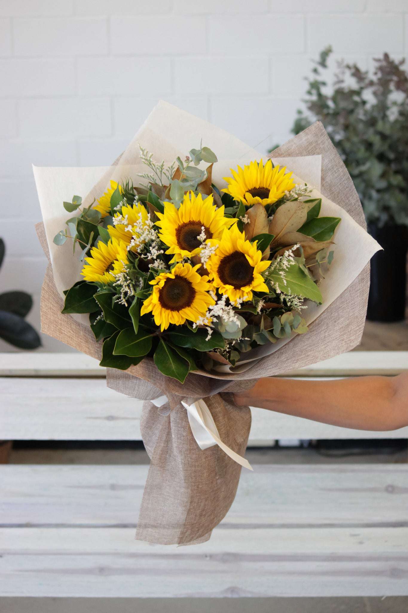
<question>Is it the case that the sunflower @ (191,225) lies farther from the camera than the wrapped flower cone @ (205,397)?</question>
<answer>nope</answer>
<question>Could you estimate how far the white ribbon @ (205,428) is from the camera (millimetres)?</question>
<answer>1282 millimetres</answer>
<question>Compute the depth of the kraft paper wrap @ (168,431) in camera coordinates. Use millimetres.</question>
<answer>1398 millimetres</answer>
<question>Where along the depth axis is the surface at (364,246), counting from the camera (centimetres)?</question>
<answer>124.3 centimetres</answer>
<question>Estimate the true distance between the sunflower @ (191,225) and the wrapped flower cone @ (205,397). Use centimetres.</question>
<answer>32.7 centimetres</answer>
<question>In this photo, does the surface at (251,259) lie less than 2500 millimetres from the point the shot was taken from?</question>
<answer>yep</answer>
